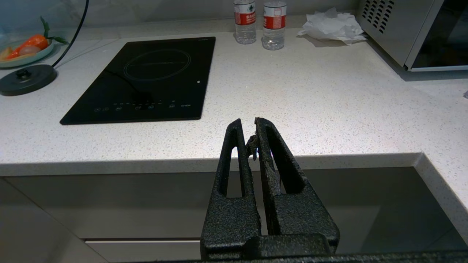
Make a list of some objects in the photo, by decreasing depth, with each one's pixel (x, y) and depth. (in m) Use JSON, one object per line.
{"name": "orange carrot", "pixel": [40, 41], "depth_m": 0.785}
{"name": "light green plate", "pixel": [40, 54], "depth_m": 0.755}
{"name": "clear plastic water bottle", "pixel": [245, 33], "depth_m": 0.738}
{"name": "crumpled white plastic bag", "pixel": [329, 25], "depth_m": 0.736}
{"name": "clear plastic water bottle", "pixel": [275, 11], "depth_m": 0.641}
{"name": "black induction cooktop", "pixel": [165, 80], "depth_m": 0.615}
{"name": "silver microwave oven", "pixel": [419, 35], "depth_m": 0.491}

